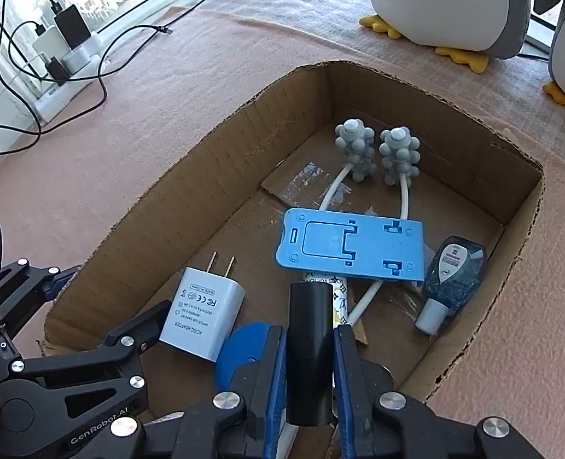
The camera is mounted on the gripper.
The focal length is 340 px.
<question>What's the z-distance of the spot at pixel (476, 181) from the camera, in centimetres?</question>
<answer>18.6 cm.</answer>
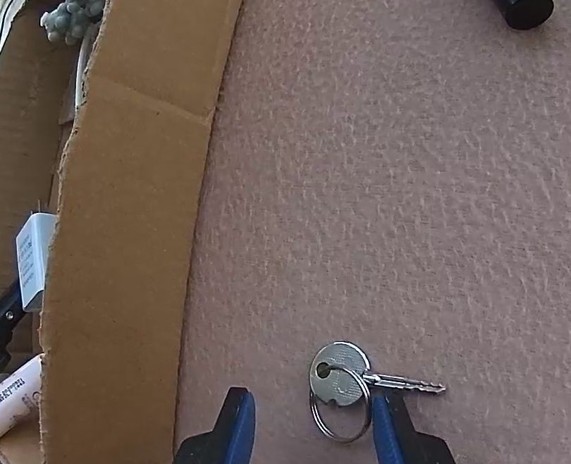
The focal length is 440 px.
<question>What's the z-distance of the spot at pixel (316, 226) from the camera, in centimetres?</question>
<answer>14.3 cm.</answer>
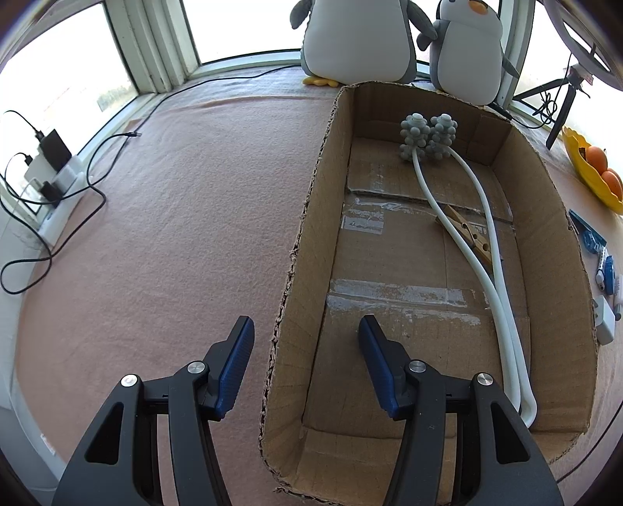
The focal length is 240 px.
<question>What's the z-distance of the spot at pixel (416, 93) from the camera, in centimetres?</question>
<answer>15.7 cm.</answer>
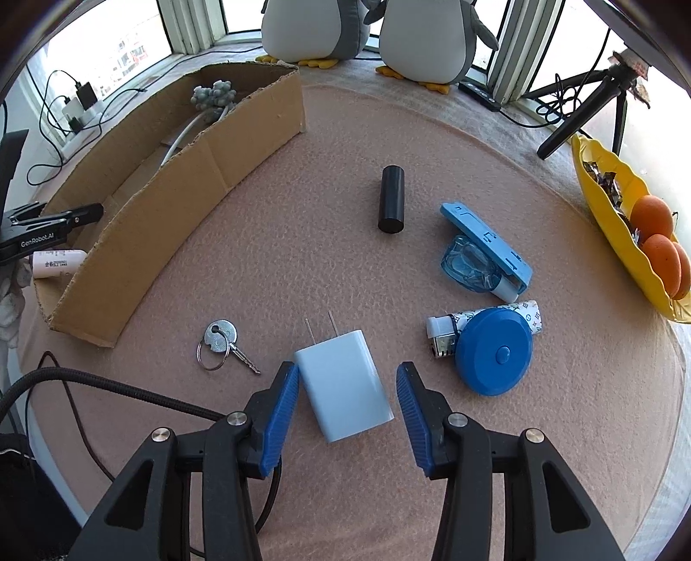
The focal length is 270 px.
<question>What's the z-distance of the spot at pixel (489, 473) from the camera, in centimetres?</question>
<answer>5.2 cm.</answer>
